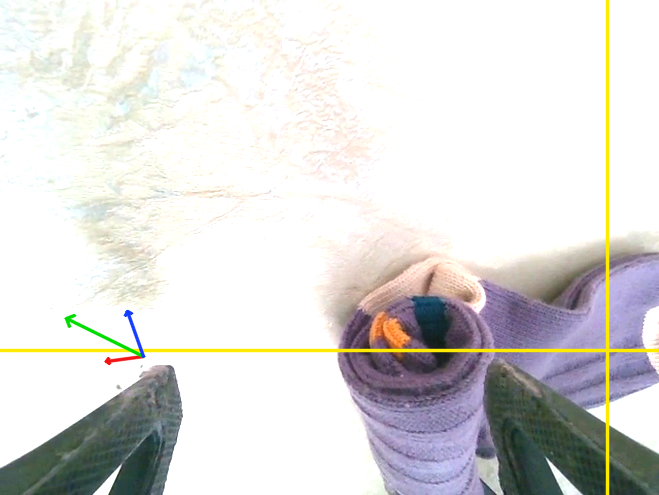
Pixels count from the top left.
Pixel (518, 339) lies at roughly 15.2 cm from the camera.
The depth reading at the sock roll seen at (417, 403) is 10.6 cm.
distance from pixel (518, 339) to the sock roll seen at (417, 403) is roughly 6.7 cm
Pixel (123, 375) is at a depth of 12.1 cm.
